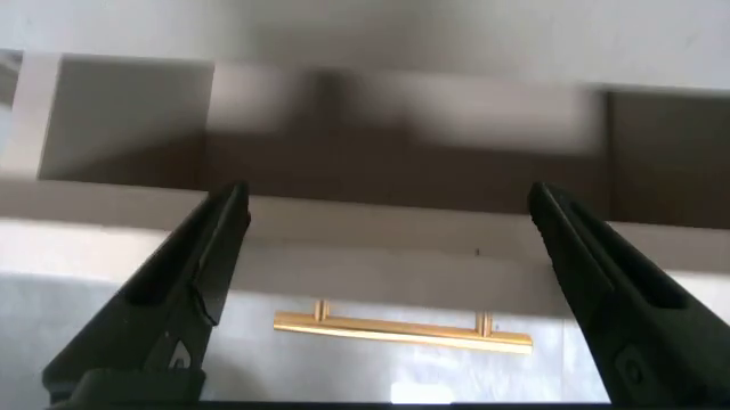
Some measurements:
The camera sees the point at column 69, row 322 at a depth of 25.7 in.
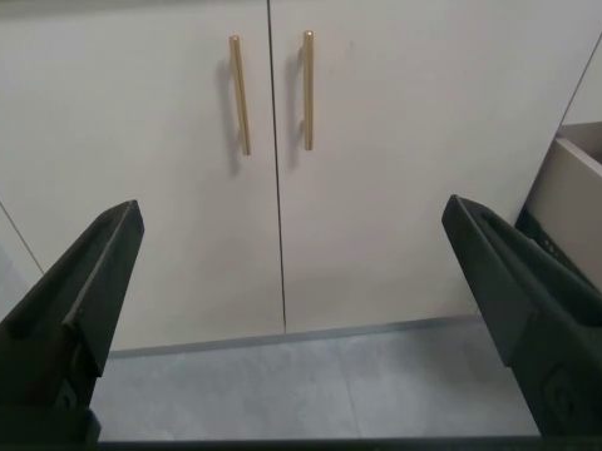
The camera sees the point at column 261, row 125 at a depth of 20.4 in.
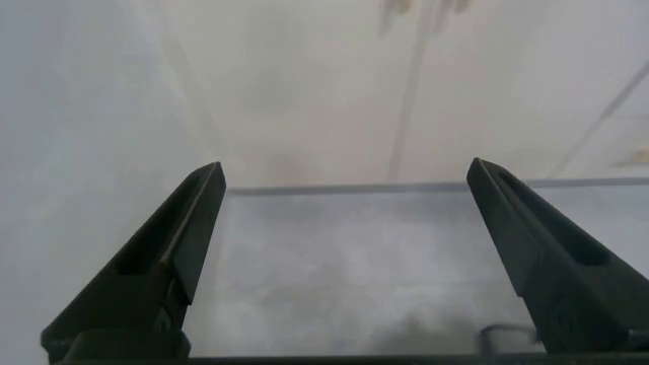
The camera sees the point at column 375, row 65 at a depth of 21.8 in.
